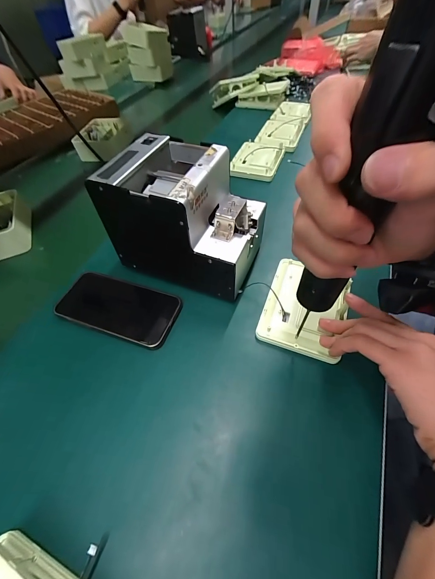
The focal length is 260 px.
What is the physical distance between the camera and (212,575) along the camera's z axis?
0.199 m

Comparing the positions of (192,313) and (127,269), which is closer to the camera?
(192,313)

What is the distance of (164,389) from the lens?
0.286 metres

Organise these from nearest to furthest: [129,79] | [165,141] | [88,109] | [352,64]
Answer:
[165,141] → [88,109] → [352,64] → [129,79]

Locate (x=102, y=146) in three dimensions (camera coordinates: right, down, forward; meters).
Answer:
(-0.274, -0.341, 0.612)

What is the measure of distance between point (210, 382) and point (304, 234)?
0.200m

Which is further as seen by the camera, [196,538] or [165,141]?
[165,141]

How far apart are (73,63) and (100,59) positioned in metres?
0.102

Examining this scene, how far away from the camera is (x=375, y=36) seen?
2.406 feet

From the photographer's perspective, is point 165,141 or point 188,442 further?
point 165,141

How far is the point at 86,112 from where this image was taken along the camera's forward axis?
27.45 inches

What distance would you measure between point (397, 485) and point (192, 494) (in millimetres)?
185

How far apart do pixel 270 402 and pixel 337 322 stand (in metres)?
0.118

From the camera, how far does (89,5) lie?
1.148 meters

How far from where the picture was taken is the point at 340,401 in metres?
0.272

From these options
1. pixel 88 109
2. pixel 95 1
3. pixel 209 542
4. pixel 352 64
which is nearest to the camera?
pixel 209 542

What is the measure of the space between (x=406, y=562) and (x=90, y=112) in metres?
0.959

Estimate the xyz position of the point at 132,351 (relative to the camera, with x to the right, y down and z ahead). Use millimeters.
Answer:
(-102, 75, 311)

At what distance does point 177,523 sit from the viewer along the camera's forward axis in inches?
8.60

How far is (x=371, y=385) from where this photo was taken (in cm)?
27.1

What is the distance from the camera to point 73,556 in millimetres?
209

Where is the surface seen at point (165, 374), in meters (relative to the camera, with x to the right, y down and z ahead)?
(-0.060, 0.098, 0.296)

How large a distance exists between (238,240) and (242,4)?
2701 millimetres
